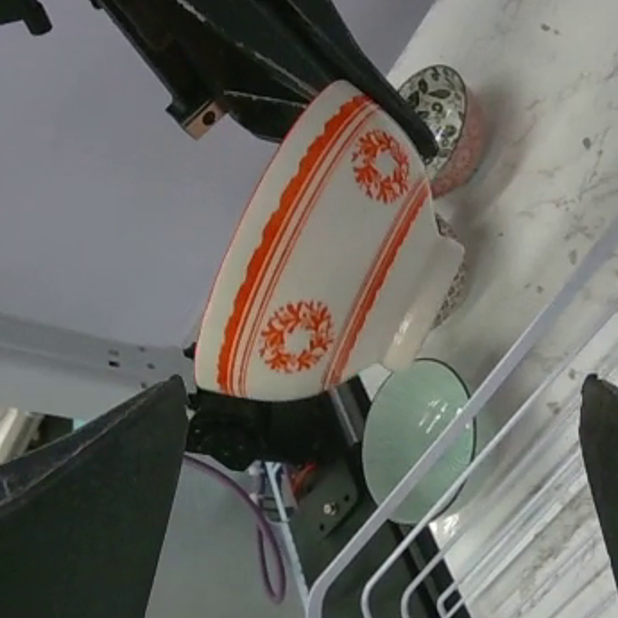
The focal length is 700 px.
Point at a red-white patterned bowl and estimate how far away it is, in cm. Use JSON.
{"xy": [335, 274], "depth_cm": 19.4}
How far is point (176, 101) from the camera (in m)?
0.280
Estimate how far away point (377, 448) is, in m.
0.507
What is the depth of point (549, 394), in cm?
47.0
